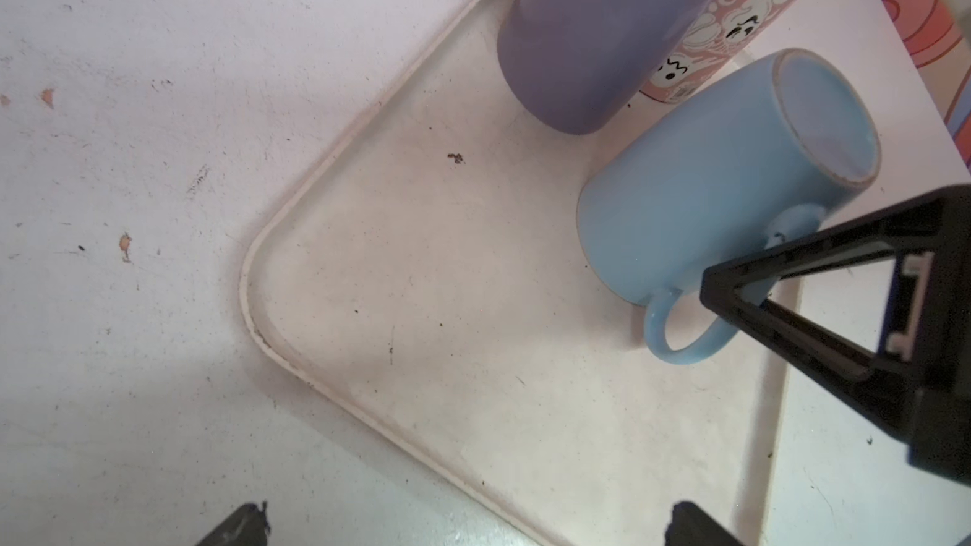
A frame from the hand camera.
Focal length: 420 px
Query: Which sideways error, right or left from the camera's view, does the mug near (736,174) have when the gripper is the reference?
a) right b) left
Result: a) right
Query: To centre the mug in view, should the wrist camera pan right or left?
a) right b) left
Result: a) right
